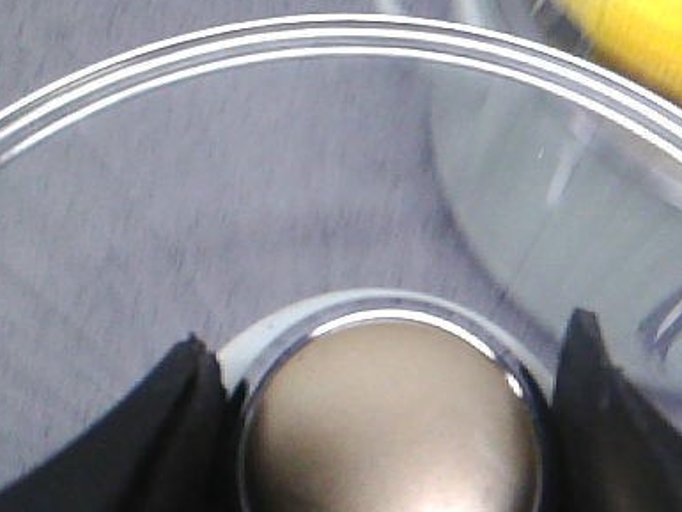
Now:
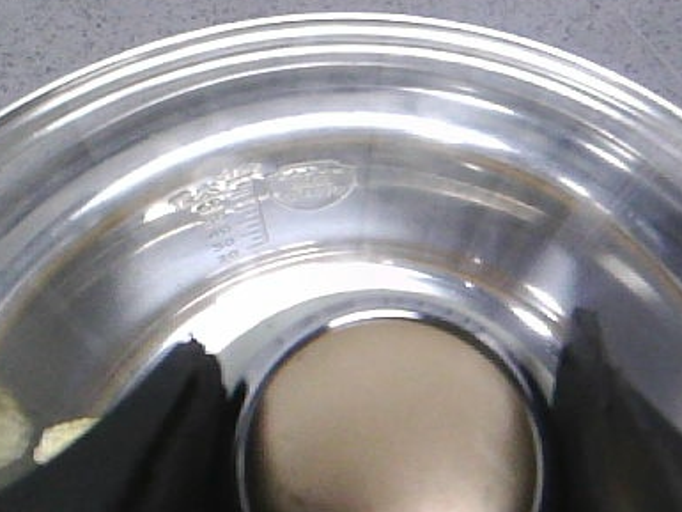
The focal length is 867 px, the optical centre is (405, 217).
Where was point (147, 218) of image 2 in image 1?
out of view
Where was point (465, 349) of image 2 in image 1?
moved
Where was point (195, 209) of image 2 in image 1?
out of view
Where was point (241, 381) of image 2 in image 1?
moved
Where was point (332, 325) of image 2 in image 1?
moved
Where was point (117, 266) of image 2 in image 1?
out of view
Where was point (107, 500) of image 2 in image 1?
on the gripper
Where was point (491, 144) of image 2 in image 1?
out of view
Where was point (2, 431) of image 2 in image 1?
out of view
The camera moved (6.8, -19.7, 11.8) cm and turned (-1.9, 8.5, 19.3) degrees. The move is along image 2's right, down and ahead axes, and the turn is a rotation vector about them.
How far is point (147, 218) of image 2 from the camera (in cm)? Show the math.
In image 1: out of view, so can't triangulate
Estimated depth ≈ 17.4 cm
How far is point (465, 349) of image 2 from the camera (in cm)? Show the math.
In image 1: it moved, so can't triangulate
Estimated depth ≈ 11.5 cm
